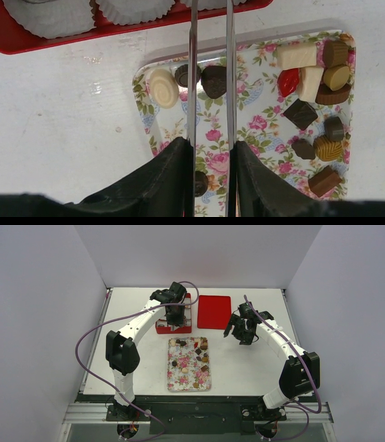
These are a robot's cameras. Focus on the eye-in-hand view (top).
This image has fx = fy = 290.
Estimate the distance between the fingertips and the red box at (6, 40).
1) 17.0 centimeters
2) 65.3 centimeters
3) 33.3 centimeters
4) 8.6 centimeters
1) 17.0 centimeters
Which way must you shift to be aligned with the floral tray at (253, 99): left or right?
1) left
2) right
2) right
